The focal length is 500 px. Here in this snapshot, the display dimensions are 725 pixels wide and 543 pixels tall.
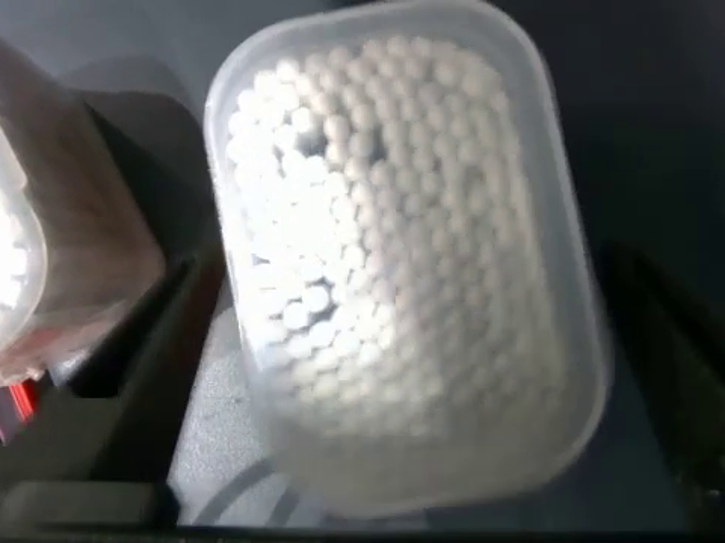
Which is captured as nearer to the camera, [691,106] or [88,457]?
[88,457]

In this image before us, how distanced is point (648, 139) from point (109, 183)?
0.560ft

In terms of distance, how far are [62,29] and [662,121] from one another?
20.2 centimetres

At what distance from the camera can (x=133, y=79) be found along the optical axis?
6.62 inches

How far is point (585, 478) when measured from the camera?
6.26 inches

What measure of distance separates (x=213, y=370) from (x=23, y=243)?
0.08 m

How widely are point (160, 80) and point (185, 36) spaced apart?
17mm

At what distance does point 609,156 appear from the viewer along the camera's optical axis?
16.3cm

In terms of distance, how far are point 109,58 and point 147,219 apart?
2.25 inches

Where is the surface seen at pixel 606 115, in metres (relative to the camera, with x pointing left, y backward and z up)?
(-0.080, -0.164, 0.051)

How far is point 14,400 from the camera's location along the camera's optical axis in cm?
16.0

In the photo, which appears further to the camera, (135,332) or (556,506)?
(556,506)

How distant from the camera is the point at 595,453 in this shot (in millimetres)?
160

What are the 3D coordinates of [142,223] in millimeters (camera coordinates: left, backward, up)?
(70, -158, 15)

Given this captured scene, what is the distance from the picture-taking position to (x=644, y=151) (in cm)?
16.4

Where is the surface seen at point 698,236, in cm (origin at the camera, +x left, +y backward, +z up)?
(-11.1, -16.4, 1.2)

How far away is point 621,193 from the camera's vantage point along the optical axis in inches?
6.43

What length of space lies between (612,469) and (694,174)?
101mm

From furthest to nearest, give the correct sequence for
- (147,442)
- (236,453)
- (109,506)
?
(236,453), (147,442), (109,506)

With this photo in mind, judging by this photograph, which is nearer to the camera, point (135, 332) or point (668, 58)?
point (135, 332)

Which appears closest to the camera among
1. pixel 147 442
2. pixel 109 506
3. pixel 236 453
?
pixel 109 506

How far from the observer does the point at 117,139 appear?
16.6 centimetres

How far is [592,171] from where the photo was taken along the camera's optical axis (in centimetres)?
16.3
